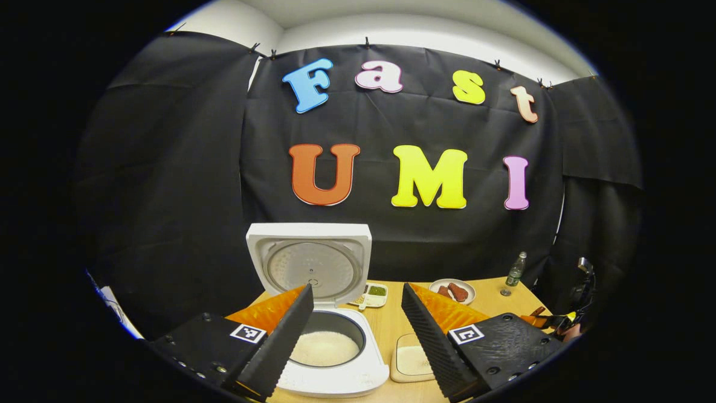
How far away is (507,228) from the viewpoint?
70.8cm

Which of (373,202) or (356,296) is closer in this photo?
(356,296)

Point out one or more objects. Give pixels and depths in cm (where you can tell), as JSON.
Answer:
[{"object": "dim black cloth wall", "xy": [161, 183]}, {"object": "open rice cooker", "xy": [327, 322], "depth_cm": 38.1}]

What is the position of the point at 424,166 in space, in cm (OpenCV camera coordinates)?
(28.1, -17.0, 77.3)

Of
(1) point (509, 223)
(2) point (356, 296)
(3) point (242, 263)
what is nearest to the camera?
(2) point (356, 296)

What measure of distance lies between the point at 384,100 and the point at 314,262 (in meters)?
0.783

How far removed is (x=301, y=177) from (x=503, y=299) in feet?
3.376

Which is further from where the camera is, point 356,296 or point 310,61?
point 310,61

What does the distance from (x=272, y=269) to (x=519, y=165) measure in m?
1.043

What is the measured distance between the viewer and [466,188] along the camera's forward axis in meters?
0.752

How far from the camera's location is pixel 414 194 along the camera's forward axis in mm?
792

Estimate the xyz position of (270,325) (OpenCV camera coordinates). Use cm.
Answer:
(-4.8, 7.5, 7.5)

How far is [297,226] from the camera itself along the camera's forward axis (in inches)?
12.71

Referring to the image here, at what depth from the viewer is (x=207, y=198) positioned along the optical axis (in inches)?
24.55

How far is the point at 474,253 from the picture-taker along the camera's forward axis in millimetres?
758

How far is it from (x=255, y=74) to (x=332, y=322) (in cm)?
128.1

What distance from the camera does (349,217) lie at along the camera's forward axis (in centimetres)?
82.0

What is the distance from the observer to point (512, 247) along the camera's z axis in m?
0.707
